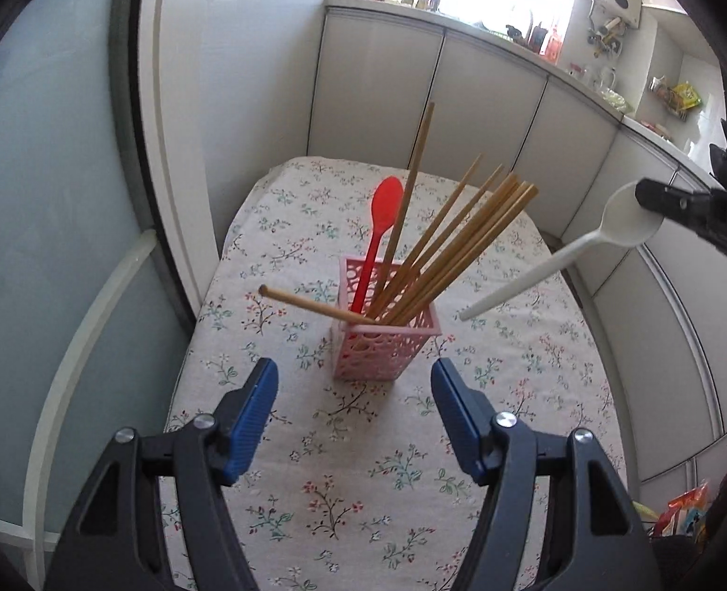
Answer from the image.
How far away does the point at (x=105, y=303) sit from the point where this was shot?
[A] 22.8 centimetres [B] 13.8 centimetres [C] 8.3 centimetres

B

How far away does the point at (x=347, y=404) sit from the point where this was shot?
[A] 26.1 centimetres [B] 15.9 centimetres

A

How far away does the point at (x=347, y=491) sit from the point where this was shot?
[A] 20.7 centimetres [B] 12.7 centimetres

A

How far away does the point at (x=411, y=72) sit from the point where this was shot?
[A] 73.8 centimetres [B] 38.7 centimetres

A

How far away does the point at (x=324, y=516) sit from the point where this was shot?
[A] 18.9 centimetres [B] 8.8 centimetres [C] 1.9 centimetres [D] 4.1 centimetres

A

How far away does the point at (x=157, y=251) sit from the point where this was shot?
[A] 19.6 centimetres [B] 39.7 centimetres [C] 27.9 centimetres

A

